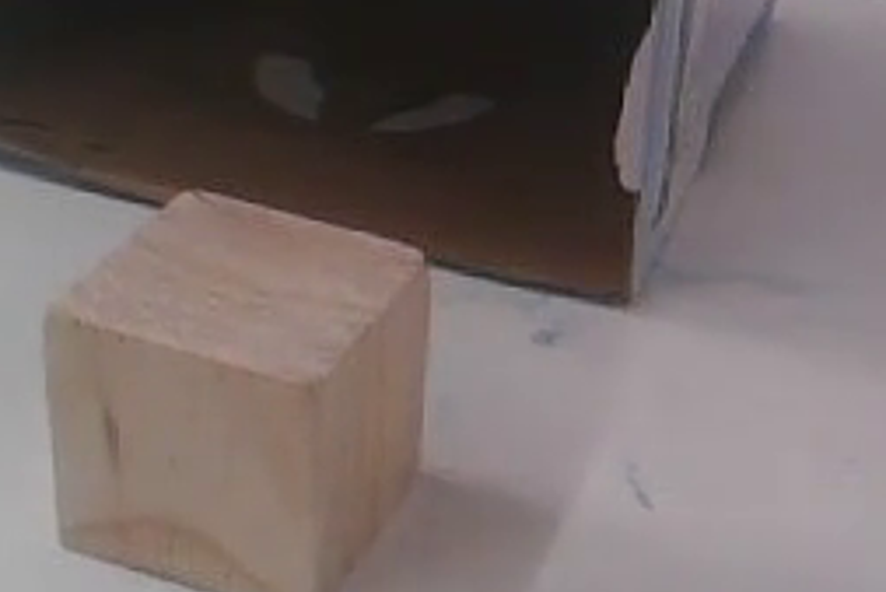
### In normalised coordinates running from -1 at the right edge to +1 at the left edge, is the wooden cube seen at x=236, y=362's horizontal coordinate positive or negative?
positive

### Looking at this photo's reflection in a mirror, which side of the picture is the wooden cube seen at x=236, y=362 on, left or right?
right

